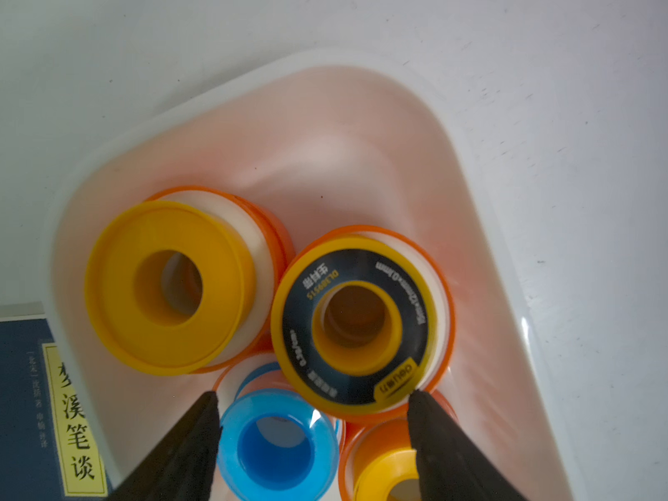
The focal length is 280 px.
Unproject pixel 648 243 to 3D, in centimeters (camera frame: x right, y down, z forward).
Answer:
(16.5, -0.4, 15.5)

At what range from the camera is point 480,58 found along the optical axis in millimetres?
152

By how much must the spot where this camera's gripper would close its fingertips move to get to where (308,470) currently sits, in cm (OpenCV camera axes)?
(-0.7, 4.0, 2.7)

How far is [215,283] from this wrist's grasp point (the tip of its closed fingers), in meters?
0.054

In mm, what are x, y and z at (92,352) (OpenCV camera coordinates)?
(-97, 38, 109)

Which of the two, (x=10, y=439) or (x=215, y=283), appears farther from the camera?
(x=10, y=439)

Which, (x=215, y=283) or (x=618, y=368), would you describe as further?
(x=618, y=368)

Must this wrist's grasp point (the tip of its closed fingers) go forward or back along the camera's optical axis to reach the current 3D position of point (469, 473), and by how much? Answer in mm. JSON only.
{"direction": "back", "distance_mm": 33}

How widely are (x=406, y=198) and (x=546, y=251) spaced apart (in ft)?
0.265

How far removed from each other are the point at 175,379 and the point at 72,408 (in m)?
0.084

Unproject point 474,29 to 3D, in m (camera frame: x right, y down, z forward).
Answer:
(0.074, -0.110, 0.151)

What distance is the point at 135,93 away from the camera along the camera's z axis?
159mm

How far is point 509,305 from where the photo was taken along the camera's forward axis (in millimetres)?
95

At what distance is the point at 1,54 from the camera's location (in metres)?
0.160

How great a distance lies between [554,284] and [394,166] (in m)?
0.106

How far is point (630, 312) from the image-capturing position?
158 millimetres

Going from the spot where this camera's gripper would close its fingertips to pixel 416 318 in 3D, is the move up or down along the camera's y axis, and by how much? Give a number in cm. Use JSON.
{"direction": "up", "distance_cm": 2.9}

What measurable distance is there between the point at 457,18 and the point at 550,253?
5.03 inches

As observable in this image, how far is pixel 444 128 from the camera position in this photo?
0.092m

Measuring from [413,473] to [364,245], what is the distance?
0.105 m

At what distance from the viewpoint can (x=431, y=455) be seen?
0.257ft

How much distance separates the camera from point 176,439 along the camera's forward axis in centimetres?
7.2

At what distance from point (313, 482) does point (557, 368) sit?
14.3 cm

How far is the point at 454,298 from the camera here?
13.6cm

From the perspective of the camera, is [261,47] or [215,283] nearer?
[215,283]
